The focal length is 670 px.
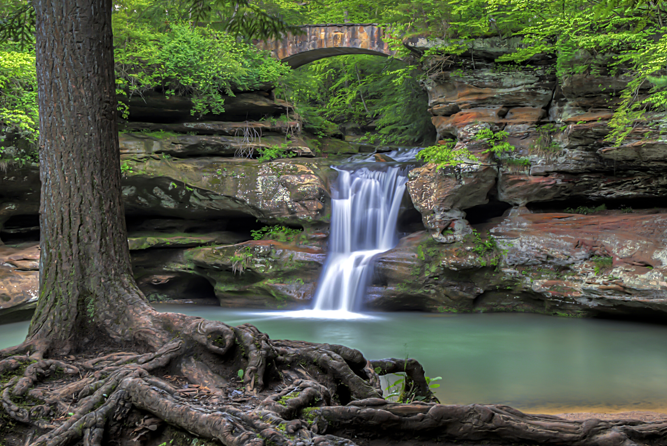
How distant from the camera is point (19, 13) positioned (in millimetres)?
6597

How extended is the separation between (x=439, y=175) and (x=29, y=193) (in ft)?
34.4

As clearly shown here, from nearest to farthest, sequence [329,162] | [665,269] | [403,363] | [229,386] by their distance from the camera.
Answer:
[229,386], [403,363], [665,269], [329,162]

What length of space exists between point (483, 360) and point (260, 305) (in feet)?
24.6

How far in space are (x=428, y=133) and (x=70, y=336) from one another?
64.0 feet

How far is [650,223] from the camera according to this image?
14.7 m

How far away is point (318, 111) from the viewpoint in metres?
25.2

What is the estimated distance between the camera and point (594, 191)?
53.1 feet

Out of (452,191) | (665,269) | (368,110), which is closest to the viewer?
(665,269)

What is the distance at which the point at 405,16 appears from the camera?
19.0 meters

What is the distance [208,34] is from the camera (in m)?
17.6

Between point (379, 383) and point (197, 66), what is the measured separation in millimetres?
13840

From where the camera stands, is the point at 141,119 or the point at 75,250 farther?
the point at 141,119

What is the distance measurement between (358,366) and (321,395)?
1.14 m

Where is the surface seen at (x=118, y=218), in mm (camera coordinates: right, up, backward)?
(-1740, 40, -5355)

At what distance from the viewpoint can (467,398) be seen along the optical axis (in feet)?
31.4

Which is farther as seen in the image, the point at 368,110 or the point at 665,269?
the point at 368,110

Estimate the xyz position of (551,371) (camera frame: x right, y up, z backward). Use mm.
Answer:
(3555, -2421, -11115)

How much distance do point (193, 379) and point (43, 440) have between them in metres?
1.19

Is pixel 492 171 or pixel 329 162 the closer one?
pixel 492 171

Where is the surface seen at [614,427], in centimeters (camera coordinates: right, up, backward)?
(219, -159, -533)

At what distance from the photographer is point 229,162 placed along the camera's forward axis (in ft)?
59.6

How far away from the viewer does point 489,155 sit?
1663cm
